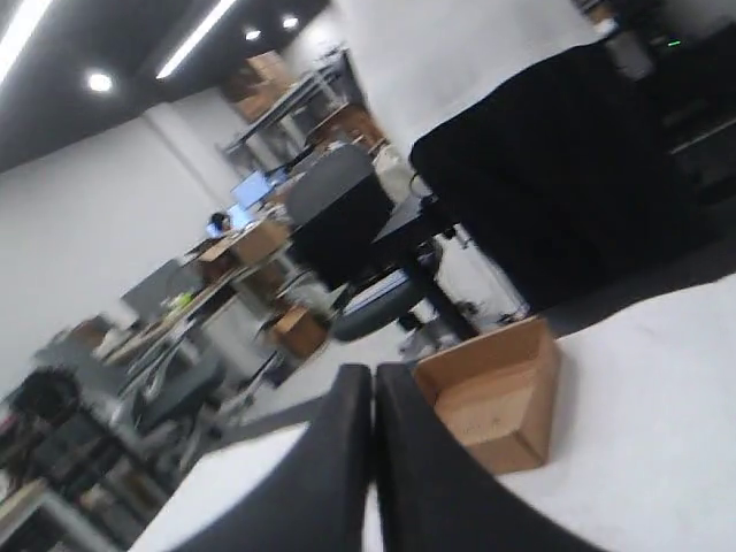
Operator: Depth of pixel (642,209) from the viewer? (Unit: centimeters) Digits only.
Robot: 91.8
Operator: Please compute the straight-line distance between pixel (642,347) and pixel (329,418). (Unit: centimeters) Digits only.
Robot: 43.9
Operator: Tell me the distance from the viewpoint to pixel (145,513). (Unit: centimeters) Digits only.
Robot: 232.5
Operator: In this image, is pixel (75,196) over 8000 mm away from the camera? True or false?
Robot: False.
